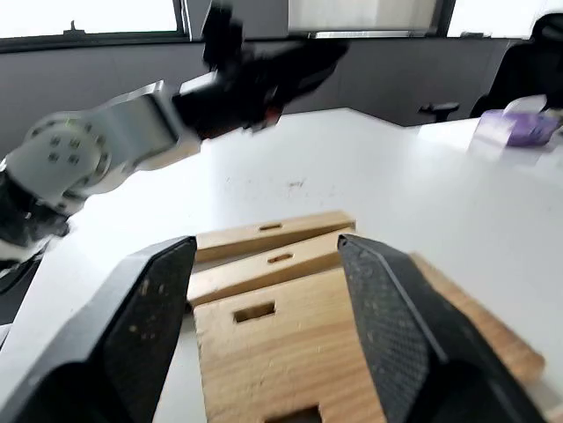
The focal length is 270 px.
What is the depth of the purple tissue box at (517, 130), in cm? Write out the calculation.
True span ~ 7.0 cm
Endpoints: (516, 145), (519, 113)
Apparent span = sqrt((519 - 516)**2 + (145 - 113)**2) = 32 px
Distance = focal length * true span / apparent span = 270 * 7.0 / 32 = 59.1 cm
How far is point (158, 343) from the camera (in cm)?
7.2
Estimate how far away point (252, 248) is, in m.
0.327
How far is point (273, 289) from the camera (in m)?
0.254
